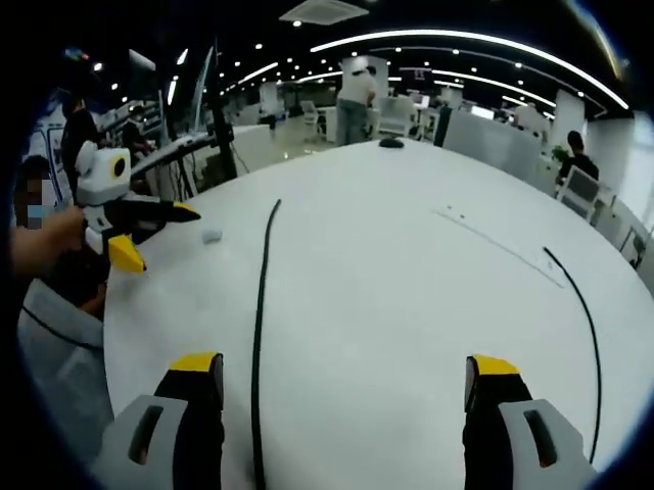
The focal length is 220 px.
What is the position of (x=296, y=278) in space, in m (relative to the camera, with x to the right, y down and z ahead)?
(-0.045, 0.028, 0.248)

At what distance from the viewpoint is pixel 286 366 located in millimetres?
166

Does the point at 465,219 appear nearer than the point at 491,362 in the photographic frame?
No

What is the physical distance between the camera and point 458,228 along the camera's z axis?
0.32 meters

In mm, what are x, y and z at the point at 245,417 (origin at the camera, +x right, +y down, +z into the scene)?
(-72, 132, 127)

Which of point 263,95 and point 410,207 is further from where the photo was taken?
point 263,95

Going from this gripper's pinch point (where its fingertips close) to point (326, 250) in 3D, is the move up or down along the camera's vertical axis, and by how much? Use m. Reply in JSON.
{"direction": "up", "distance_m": 0.066}

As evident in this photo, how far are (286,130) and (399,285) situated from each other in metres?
5.41

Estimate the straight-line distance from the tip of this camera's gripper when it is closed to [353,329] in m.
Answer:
0.07

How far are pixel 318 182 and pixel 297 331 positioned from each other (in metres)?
0.37

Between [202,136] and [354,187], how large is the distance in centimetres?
39.9

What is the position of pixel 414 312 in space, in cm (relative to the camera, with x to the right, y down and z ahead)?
(8.1, 6.1, 20.7)

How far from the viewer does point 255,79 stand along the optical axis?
3.96 metres

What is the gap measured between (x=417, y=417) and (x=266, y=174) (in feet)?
1.95

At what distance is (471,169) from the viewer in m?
0.61

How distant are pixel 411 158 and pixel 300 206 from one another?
0.47 meters

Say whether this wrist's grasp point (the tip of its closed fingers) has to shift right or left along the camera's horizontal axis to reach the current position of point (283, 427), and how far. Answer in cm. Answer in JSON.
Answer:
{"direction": "left", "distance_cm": 4.4}

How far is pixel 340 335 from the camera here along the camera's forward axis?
0.19 m

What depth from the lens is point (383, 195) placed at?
16.29 inches

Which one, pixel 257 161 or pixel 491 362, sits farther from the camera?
pixel 257 161

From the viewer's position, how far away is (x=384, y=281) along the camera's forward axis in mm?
241

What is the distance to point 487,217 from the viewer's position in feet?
1.17

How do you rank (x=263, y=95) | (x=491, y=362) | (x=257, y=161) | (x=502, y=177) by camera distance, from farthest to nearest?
(x=263, y=95) → (x=257, y=161) → (x=502, y=177) → (x=491, y=362)

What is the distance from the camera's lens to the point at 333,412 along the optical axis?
0.14 meters

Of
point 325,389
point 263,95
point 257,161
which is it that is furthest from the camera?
point 263,95

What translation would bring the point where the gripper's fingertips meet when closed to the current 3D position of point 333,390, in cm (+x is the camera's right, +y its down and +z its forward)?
(-0.5, 4.9, 2.5)

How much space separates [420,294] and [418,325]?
4.1 cm
